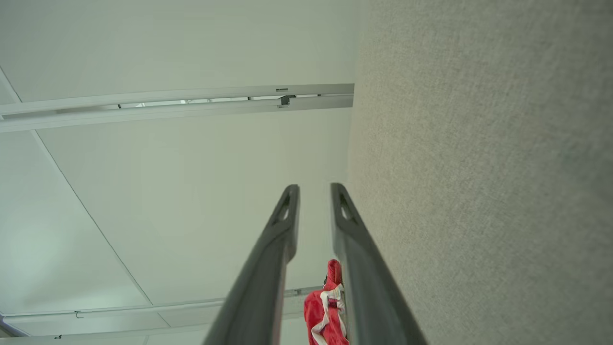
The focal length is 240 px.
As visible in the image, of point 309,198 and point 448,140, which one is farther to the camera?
point 309,198

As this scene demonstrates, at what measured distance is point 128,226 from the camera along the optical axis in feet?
2.910

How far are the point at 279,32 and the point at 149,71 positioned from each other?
1.247 ft

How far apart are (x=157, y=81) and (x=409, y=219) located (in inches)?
29.45

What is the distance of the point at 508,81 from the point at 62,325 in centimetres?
186.8

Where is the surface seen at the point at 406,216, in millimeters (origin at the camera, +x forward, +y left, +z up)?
(229, -97, -43)

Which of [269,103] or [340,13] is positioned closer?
[340,13]

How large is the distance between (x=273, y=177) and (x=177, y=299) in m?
0.839

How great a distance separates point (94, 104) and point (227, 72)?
0.405 meters

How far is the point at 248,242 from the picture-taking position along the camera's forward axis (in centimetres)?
100.5

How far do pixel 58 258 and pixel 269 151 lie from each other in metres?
0.988

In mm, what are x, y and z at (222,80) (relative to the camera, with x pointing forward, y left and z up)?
(684, 244, 265)

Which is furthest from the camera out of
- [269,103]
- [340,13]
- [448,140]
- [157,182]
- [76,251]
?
[76,251]

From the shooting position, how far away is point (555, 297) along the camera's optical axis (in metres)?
0.107

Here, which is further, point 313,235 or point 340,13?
point 313,235

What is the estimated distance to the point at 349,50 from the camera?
2.210 feet

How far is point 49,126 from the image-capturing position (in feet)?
2.199

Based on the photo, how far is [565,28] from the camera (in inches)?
3.64

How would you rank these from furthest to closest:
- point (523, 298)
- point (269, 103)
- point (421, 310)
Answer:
point (269, 103), point (421, 310), point (523, 298)

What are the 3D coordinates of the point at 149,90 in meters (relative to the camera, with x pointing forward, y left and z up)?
(0.673, 0.455, 0.235)

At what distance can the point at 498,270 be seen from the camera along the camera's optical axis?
0.137 metres

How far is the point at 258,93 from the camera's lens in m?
0.713

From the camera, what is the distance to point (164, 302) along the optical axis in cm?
114.1
